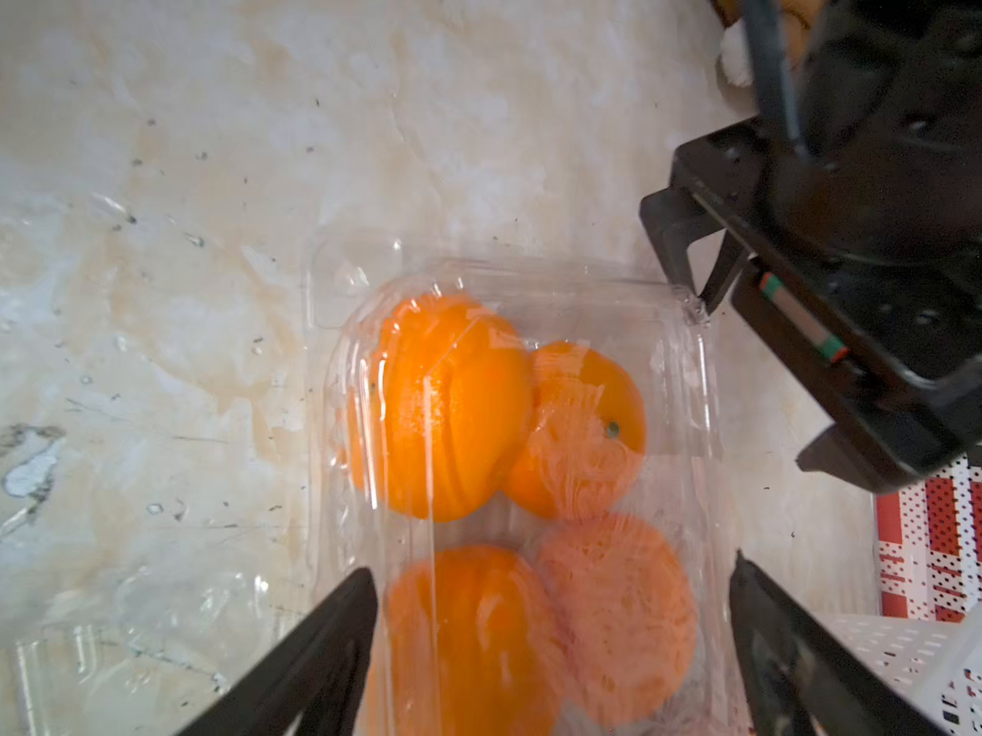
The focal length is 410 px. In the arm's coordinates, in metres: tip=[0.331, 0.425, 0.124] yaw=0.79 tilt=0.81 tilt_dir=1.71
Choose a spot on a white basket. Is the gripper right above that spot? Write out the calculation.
White basket: pixel (950, 665)
Where the gripper would land: (418, 514)
Error right in the image ~ 0.259 m
Error up in the image ~ -0.080 m
Image right, in the arm's axes = (cos(yaw), sin(yaw)) = (cos(0.79), sin(0.79)) = (0.704, 0.710)
Image up, in the arm's axes = (-sin(yaw), cos(yaw)) = (-0.710, 0.704)
Move = error right * image right + error up * image up = 0.259 * (0.704, 0.710) + (-0.080) * (-0.710, 0.704) = (0.239, 0.128) m
Target = tip + move = (0.331, 0.425) + (0.239, 0.128) = (0.570, 0.553) m
Length of the move = sqrt(0.239**2 + 0.128**2) = 0.271 m
Lined up (within 0.02 m)? 0.271 >= 0.02, so no
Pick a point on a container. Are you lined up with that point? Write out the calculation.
Container: pixel (553, 624)
Where the gripper would land: (418, 514)
Error right in the image ~ 0.037 m
Error up in the image ~ -0.031 m
Image right, in the arm's axes = (cos(yaw), sin(yaw)) = (cos(0.79), sin(0.79)) = (0.704, 0.710)
Image up, in the arm's axes = (-sin(yaw), cos(yaw)) = (-0.710, 0.704)
Move = error right * image right + error up * image up = 0.037 * (0.704, 0.710) + (-0.031) * (-0.710, 0.704) = (0.048, 0.004) m
Target = tip + move = (0.331, 0.425) + (0.048, 0.004) = (0.379, 0.429) m
Length of the move = sqrt(0.048**2 + 0.004**2) = 0.048 m
Lined up (within 0.02 m)? 0.048 >= 0.02, so no
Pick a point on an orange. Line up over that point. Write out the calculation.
Orange: pixel (577, 466)
Where the gripper would land: (418, 514)
Error right in the image ~ 0.049 m
Error up in the image ~ 0.022 m
Image right, in the arm's axes = (cos(yaw), sin(yaw)) = (cos(0.79), sin(0.79)) = (0.704, 0.710)
Image up, in the arm's axes = (-sin(yaw), cos(yaw)) = (-0.710, 0.704)
Move = error right * image right + error up * image up = 0.049 * (0.704, 0.710) + 0.022 * (-0.710, 0.704) = (0.019, 0.050) m
Target = tip + move = (0.331, 0.425) + (0.019, 0.050) = (0.350, 0.475) m
Length of the move = sqrt(0.019**2 + 0.050**2) = 0.053 m
Already lined up (within 0.02 m)? 0.053 >= 0.02, so no
